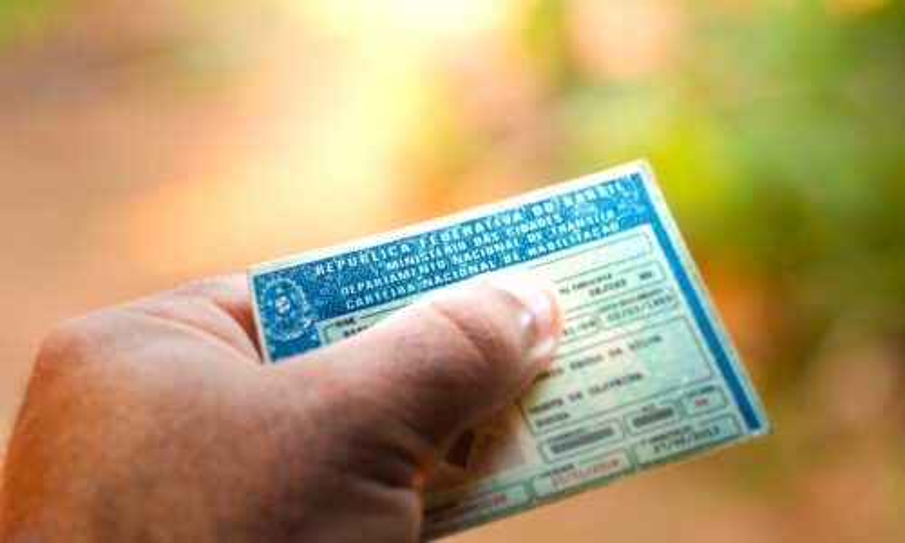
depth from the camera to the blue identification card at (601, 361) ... 27.4 centimeters
